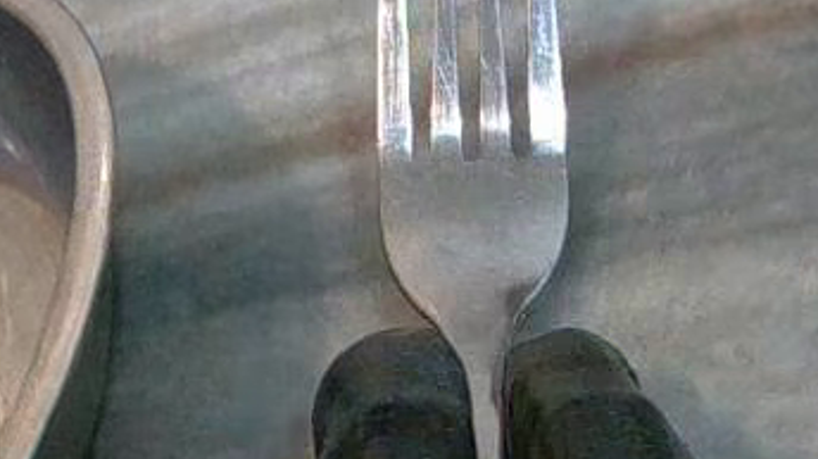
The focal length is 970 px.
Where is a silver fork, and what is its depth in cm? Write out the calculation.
Pixel: (472, 215)
Endpoints: (399, 278), (549, 274)
Size in pixels = sqrt((549 - 399)**2 + (278 - 274)**2) = 150 px
Real size ~ 1.9 cm
Distance = focal length * real size / size in pixels = 970 * 1.9 / 150 = 12.3 cm
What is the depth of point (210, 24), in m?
0.168
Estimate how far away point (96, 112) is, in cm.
11.2
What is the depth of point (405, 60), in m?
0.145
